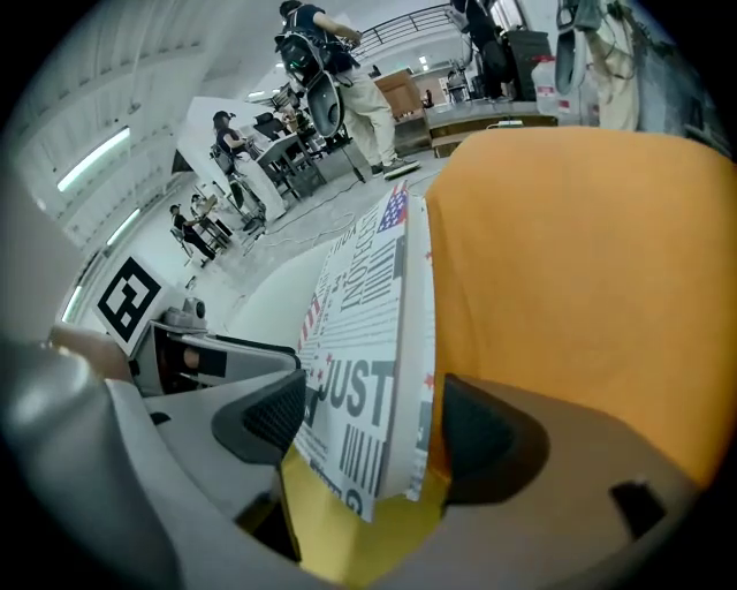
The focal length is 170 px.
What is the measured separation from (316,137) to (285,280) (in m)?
2.808

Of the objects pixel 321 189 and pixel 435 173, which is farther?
pixel 321 189

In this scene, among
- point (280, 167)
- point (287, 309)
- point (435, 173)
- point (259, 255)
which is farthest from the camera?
point (280, 167)

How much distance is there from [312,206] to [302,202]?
1.822ft

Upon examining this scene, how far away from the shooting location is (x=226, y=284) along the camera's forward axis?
139.3cm

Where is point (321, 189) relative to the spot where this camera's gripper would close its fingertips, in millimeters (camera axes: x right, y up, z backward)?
(-605, 1255, -1782)

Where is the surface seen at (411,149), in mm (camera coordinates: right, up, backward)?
(366, 1309, -1349)

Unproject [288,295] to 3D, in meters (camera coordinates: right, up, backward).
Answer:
(-0.131, -0.010, -0.255)

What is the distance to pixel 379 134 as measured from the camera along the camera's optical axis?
96.1 centimetres

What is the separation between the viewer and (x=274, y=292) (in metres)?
0.276

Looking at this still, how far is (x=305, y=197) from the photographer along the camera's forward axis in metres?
1.998

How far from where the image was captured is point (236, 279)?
50.67 inches

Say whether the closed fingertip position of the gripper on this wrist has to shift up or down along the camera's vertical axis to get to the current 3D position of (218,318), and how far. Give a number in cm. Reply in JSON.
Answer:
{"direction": "down", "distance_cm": 15.8}

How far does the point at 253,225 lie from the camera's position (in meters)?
2.419

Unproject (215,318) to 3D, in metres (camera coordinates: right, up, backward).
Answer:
(-1.152, -0.217, -1.015)

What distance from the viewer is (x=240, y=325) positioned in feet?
0.856

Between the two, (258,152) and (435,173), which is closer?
(435,173)

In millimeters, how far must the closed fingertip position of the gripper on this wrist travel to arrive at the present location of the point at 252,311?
260

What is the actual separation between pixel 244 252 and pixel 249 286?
3.439 ft

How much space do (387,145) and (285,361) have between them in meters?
1.376

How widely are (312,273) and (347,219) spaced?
78.3 centimetres

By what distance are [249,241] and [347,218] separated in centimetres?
188.8

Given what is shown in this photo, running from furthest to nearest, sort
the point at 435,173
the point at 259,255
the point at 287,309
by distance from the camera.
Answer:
1. the point at 259,255
2. the point at 435,173
3. the point at 287,309

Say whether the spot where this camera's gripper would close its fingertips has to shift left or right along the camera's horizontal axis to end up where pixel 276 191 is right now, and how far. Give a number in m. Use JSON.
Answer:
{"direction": "left", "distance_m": 1.177}

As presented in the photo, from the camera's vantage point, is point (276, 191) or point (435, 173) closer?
point (435, 173)

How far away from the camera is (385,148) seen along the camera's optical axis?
3.313ft

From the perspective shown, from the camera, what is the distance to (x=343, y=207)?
1105mm
